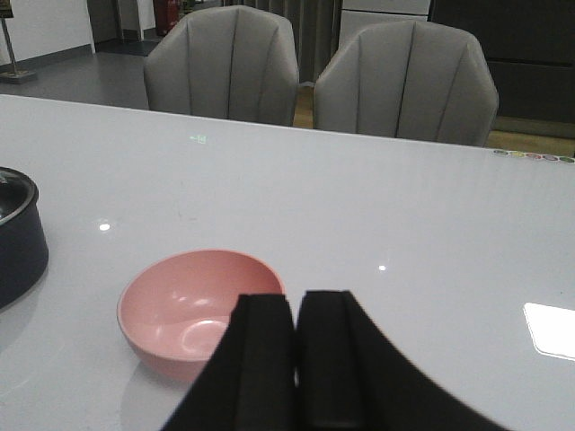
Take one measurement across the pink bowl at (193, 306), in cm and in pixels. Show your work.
Physical span ≈ 13.0 cm
Edges: (137, 355), (242, 254)
Apparent span = √((242 − 137)² + (355 − 254)²) = 146 px
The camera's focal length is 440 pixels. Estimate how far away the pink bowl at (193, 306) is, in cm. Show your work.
Distance = focal length × physical span / apparent span = 440 × 13.0 / 146 = 39.2 cm
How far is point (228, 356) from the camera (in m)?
0.09
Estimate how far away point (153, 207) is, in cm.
60.2
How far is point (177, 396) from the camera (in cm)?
34.8
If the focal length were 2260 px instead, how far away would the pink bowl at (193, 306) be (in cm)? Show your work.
Distance = focal length × physical span / apparent span = 2260 × 13.0 / 146 = 201.2 cm
